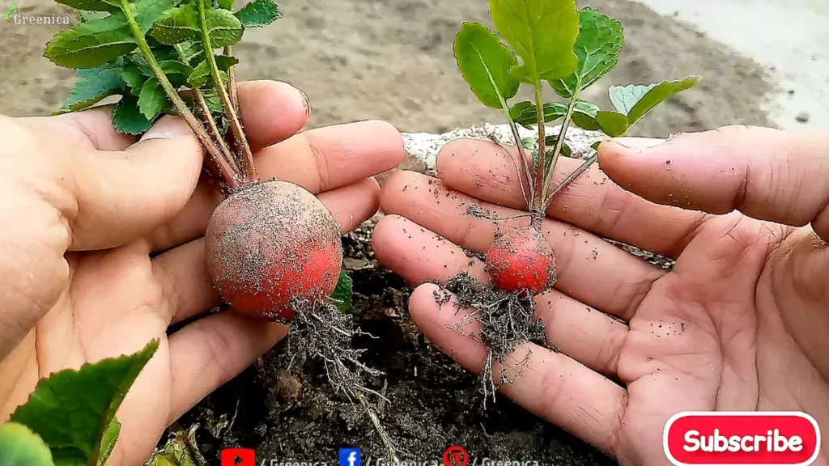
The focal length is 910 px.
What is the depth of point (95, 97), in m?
0.266
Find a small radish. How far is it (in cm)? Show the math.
Position in the image: (272, 248)
Opposite edges: (207, 262), (338, 237)
Apparent size = sqrt((338 - 207)^2 + (262 - 237)^2) = 133 px
True size: about 3.8 cm
Depth = focal length * true size / apparent size = 910 * 3.8 / 133 = 26.0 cm
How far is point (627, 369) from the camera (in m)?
0.276
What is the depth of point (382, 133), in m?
0.300
